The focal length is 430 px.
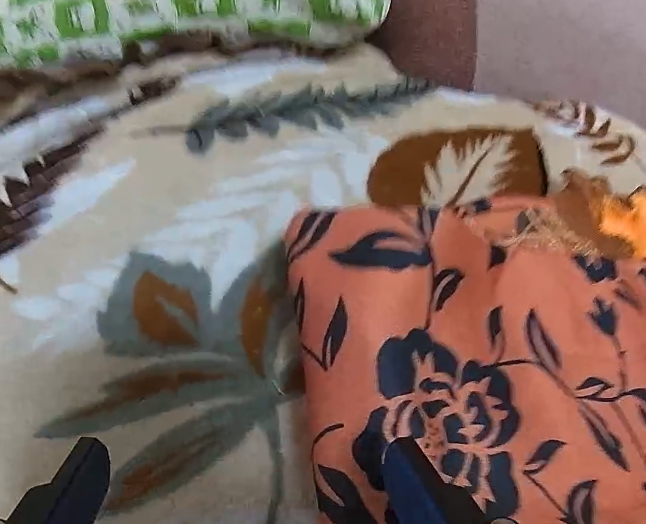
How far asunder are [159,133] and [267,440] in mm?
222

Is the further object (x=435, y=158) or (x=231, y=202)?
(x=435, y=158)

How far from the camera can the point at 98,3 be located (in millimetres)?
257

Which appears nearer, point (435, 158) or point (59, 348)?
point (59, 348)

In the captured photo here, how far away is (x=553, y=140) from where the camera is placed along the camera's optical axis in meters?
0.32

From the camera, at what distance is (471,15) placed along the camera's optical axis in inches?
13.74

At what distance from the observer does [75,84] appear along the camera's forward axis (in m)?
0.28

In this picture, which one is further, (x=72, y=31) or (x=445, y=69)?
(x=445, y=69)

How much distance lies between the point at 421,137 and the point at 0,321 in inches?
11.80

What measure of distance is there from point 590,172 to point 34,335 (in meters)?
0.41

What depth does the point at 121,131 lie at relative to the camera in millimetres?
276

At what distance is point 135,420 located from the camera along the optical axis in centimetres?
16.1

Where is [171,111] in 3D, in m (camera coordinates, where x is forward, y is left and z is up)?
(0.285, 0.104, 0.113)

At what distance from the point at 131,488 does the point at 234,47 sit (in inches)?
11.84

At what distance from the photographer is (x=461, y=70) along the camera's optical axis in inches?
15.06

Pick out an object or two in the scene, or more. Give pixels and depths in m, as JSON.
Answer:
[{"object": "small garment", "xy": [561, 409], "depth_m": 0.150}, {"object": "leaf-patterned blanket", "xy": [78, 297], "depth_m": 0.203}]

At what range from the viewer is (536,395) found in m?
0.15

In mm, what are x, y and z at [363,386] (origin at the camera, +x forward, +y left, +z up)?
(138, -14, -41)
